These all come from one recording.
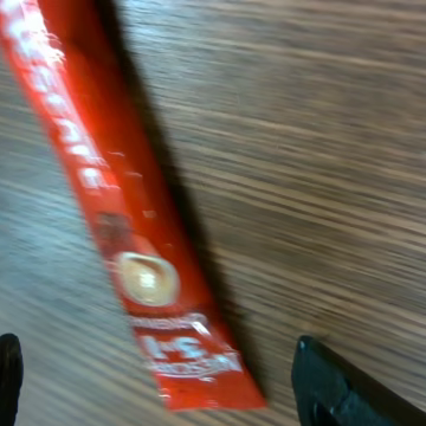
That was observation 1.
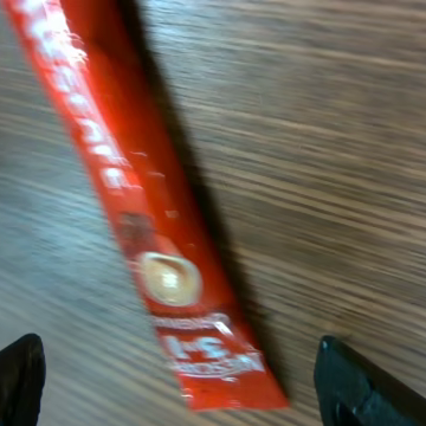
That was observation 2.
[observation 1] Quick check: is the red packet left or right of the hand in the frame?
left
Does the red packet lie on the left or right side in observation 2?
left
